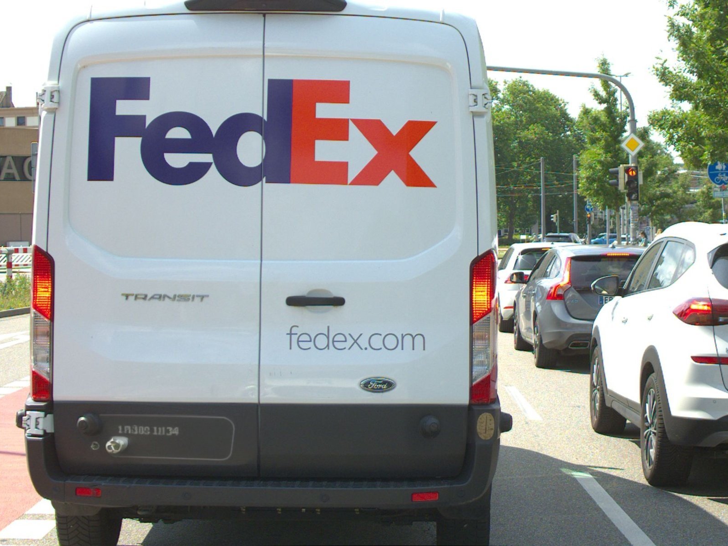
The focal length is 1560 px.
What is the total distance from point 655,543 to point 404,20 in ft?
10.3

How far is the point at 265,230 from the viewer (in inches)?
246

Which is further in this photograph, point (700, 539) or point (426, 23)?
point (700, 539)

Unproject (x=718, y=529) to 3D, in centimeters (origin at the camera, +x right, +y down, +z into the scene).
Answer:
(190, 137, 836)

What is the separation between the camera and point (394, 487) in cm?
619

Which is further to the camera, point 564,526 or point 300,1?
point 564,526

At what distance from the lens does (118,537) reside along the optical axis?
24.1 ft

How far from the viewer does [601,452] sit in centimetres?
1133

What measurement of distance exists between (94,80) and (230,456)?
1617 millimetres

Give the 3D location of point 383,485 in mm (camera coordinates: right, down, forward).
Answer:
(77, 828, 6119)

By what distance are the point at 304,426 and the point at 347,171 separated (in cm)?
103

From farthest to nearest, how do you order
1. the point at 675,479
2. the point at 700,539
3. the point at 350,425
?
the point at 675,479
the point at 700,539
the point at 350,425

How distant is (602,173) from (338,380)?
39.0 metres

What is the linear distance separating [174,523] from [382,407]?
1536 mm

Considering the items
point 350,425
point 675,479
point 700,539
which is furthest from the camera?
point 675,479

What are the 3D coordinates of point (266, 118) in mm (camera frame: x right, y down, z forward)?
(-392, -617, 6269)

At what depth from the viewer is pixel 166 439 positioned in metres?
6.22

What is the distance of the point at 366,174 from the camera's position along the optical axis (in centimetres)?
627

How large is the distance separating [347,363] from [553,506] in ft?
10.4

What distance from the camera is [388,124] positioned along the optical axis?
20.6 feet

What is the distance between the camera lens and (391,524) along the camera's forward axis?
7187mm

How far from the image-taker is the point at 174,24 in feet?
20.9

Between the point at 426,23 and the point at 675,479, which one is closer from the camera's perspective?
the point at 426,23
